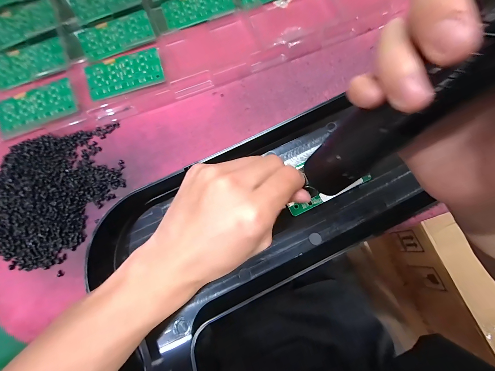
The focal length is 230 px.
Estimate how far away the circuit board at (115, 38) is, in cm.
31.1
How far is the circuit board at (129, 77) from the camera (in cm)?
29.2
